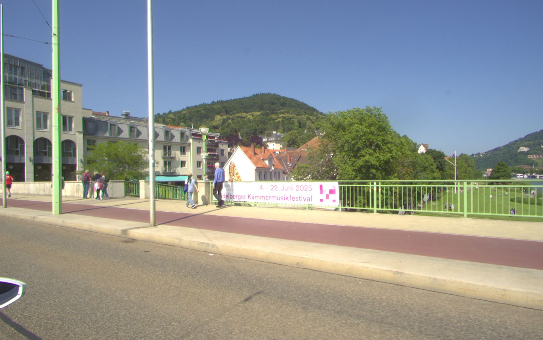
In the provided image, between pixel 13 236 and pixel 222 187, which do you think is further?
pixel 222 187

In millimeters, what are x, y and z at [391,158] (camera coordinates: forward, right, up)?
(29089, 12515, 1696)

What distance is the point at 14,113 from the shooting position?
34761mm

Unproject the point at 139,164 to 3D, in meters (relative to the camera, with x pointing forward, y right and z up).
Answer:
(39.26, -18.71, 1.41)

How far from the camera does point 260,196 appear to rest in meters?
11.6

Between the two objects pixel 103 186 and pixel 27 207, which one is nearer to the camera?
pixel 27 207

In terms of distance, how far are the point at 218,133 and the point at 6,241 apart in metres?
58.4

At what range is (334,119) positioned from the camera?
120 feet

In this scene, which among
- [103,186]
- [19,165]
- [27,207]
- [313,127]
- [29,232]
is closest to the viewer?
[29,232]

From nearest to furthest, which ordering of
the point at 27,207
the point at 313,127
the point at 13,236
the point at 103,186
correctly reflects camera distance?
the point at 13,236 < the point at 27,207 < the point at 103,186 < the point at 313,127

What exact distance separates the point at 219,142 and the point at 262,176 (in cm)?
1491

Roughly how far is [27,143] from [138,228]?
39.8 meters

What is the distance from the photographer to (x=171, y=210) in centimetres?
1124

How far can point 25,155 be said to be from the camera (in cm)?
3558

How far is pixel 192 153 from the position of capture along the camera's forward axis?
54.8 m

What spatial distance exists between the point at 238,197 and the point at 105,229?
5371mm

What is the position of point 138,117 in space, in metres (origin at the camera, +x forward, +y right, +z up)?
(64.69, -31.14, 12.90)

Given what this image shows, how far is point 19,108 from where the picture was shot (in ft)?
115

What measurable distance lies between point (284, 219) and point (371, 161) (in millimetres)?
21199

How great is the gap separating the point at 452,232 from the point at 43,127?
154ft

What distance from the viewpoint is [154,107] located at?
788cm

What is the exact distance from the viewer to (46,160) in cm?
3731

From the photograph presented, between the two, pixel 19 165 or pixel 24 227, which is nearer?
pixel 24 227
